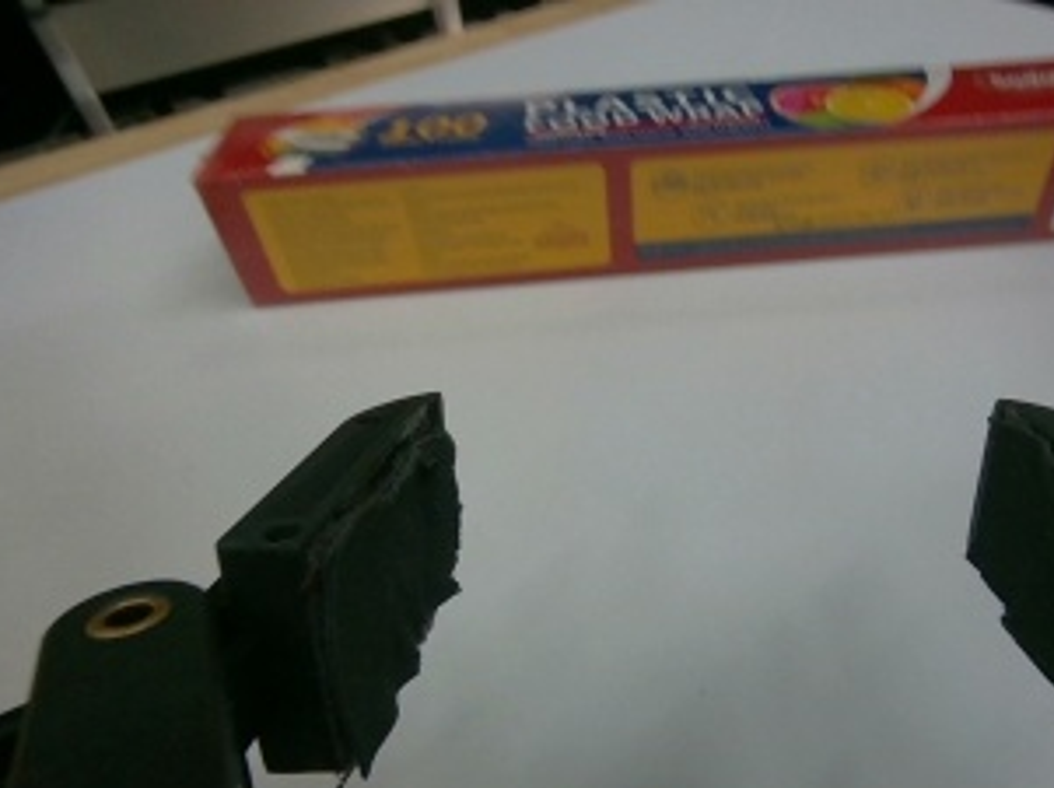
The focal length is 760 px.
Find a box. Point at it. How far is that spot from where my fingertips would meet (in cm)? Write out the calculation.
Where the fingertips would meet: at (709, 471), depth ≈ 11.4 cm
Box: at (667, 176), depth ≈ 26.7 cm
Ahead = object depth - fingertip depth = 26.7 - 11.4 = 15.3 cm
Right of the fingertips ≈ -0.2 cm
Down from the fingertips ≈ -9.3 cm
Total distance = sqrt(ahead^2 + right^2 + down^2) = sqrt(15.3^2 + (-0.2)^2 + (-9.3)^2) = 17.9 cm
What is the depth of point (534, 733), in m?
0.17
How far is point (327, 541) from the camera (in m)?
0.07
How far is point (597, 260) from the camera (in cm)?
28.9
